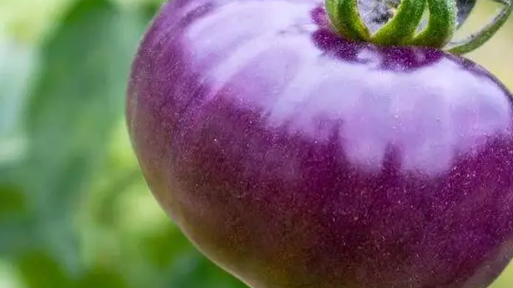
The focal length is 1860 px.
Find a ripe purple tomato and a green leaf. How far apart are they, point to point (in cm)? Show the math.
Ripe purple tomato: at (327, 148), depth ≈ 29.5 cm
Green leaf: at (76, 115), depth ≈ 43.1 cm
Gap across the image ≈ 6.6 cm
Depth gap = 43.1 - 29.5 = 13.6 cm
Distance = √(gap across the image² + depth gap²) = √(6.6² + 13.6²) = 15.1 cm
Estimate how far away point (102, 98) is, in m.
0.432
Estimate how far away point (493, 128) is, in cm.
30.0
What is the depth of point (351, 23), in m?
0.304
